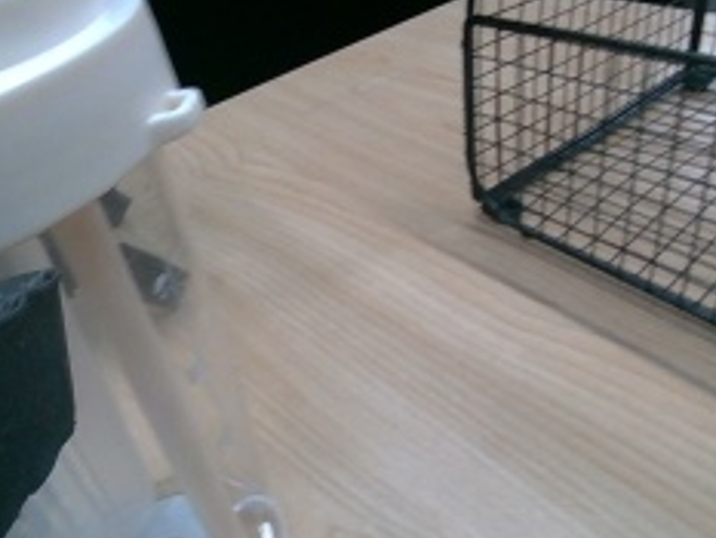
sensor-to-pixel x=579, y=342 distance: 258 mm
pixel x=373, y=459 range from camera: 230 mm
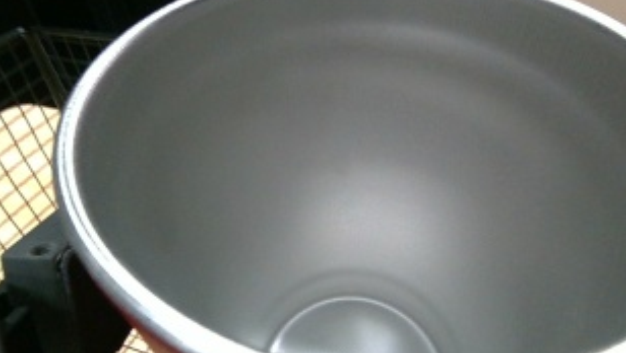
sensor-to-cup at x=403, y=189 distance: 161 mm
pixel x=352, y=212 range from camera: 167 mm
